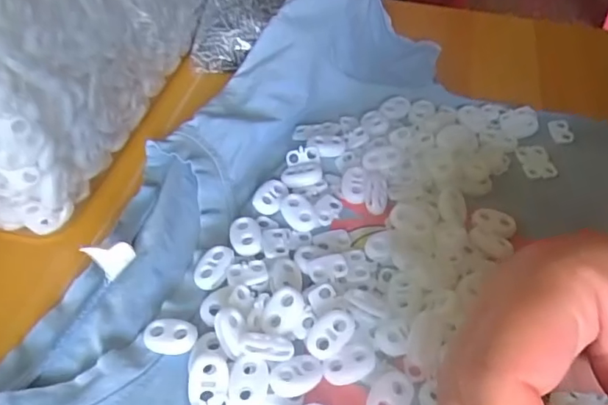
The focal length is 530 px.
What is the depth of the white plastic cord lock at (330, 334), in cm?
21.8
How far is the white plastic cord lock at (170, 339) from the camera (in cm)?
22.1
